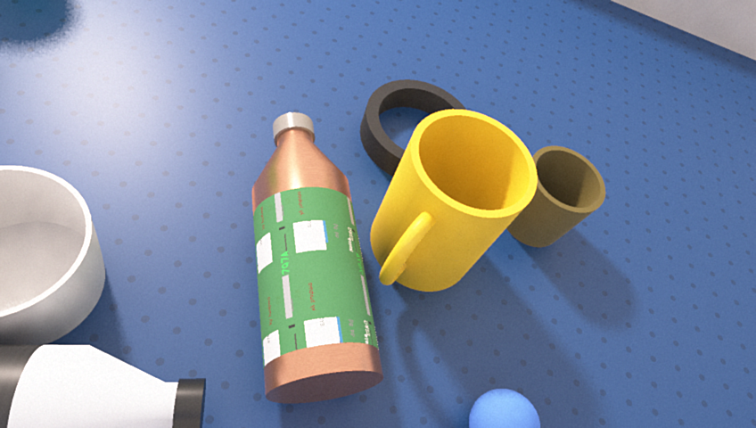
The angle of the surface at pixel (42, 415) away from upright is 73 degrees.
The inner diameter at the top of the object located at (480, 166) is 2.8 inches.
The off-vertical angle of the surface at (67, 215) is 4 degrees.
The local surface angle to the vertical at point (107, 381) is 58 degrees.
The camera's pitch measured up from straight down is 35 degrees.
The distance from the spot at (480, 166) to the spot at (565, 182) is 4.1 inches.
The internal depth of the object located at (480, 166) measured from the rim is 3.9 inches.
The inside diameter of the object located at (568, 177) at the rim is 2.1 inches.
